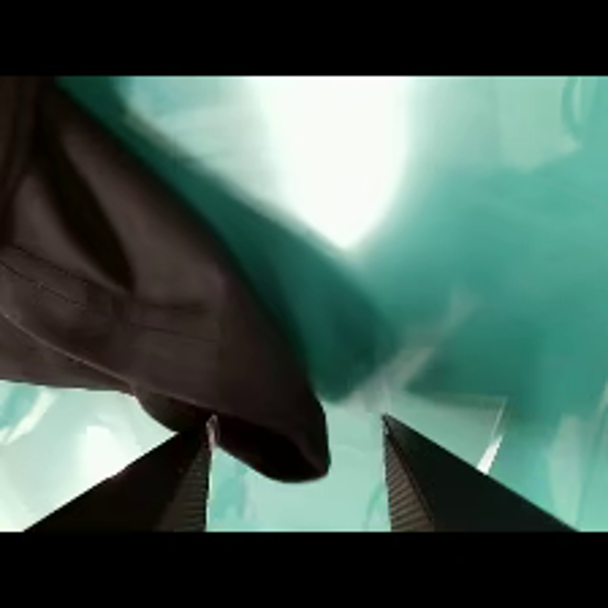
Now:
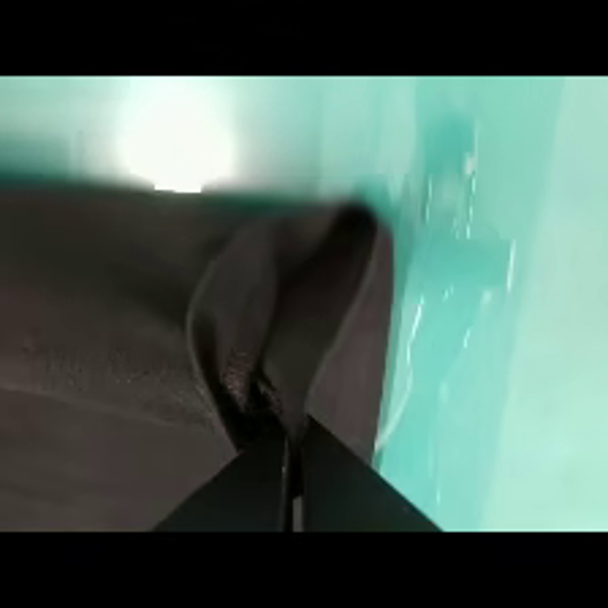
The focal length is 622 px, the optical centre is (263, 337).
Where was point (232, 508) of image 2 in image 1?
on the gripper
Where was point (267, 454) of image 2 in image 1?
on the gripper
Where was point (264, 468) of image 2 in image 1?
on the gripper
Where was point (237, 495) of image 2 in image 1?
on the gripper
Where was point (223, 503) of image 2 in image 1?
on the gripper
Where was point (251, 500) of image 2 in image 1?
on the gripper
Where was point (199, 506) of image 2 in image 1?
on the gripper
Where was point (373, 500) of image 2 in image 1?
on the gripper
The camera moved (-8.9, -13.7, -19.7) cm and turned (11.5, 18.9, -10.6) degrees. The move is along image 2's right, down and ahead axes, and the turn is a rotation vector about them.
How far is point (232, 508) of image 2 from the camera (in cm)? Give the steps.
In image 1: it moves with the camera, so can't triangulate
Depth by eye ≈ 11.2 cm
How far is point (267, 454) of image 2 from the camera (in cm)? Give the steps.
In image 1: it moves with the camera, so can't triangulate
Depth by eye ≈ 13.7 cm
